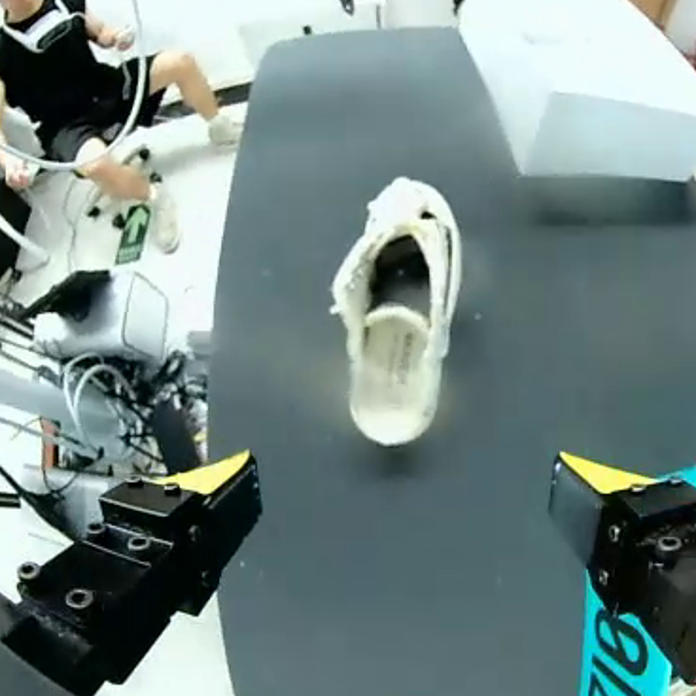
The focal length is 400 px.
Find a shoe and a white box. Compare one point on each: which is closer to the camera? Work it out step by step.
Shoe: pixel (396, 288), depth ≈ 41.4 cm
White box: pixel (543, 70), depth ≈ 34.2 cm
Depths: 34.2 < 41.4
Answer: white box
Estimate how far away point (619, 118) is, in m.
0.366
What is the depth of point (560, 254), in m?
0.430
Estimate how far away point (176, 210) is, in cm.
132.4
